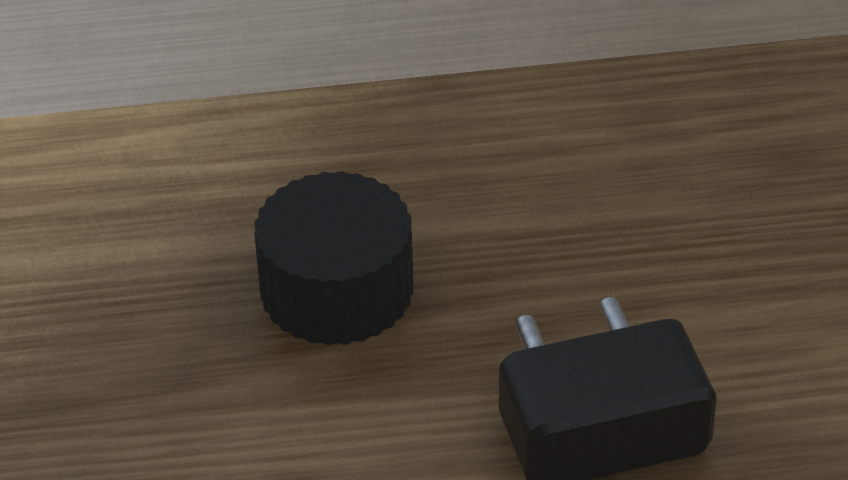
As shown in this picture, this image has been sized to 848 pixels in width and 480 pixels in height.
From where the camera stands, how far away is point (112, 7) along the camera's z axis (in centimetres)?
63.0

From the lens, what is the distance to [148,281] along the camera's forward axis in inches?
21.17

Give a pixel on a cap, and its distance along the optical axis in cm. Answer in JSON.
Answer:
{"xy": [334, 257], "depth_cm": 51.4}

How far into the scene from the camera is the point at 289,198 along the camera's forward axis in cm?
52.7

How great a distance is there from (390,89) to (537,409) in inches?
5.06

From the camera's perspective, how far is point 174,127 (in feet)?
1.89

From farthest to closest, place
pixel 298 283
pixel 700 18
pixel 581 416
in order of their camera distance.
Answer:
pixel 700 18 > pixel 298 283 > pixel 581 416

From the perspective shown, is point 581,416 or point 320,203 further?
point 320,203

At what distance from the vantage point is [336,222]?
0.52 meters

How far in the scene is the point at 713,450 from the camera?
0.50 metres

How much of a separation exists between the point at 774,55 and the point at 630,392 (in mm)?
138

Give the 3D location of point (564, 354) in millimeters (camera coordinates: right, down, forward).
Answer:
(29, 24, 491)

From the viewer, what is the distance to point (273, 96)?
582 millimetres

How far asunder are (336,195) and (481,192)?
4.4cm

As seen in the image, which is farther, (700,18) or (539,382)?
(700,18)

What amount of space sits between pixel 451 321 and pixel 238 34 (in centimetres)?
14.8

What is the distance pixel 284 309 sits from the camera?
20.49 inches

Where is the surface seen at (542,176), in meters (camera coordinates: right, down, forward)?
(0.028, -0.015, 0.560)
